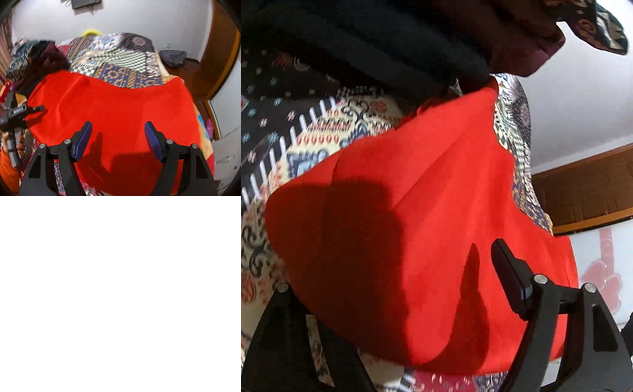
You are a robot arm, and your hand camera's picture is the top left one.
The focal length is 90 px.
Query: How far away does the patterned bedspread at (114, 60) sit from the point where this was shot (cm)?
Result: around 44.7cm
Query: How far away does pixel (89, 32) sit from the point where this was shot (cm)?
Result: around 106.5cm
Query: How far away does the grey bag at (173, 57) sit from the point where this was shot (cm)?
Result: around 106.0cm
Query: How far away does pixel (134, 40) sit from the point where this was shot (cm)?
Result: around 54.9cm
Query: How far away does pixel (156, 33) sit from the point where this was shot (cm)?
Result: around 105.8cm
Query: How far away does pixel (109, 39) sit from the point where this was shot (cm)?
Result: around 53.3cm
